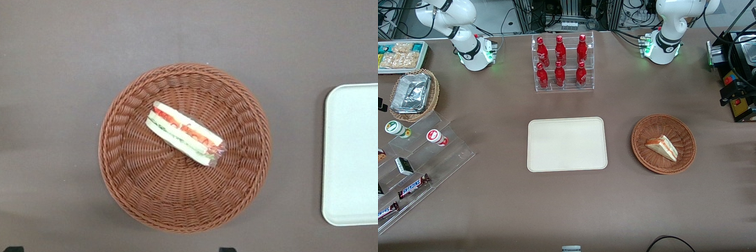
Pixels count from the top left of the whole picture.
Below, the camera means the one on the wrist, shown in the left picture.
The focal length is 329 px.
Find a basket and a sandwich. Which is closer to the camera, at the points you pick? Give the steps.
Basket: pixel (155, 194), depth ~ 61.4 cm
Sandwich: pixel (183, 135), depth ~ 51.2 cm
Compare the depths: 51.2 < 61.4
Answer: sandwich
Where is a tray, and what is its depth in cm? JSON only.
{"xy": [370, 152], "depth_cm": 60.6}
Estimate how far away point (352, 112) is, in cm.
59.5
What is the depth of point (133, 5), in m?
0.58
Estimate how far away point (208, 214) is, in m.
0.59
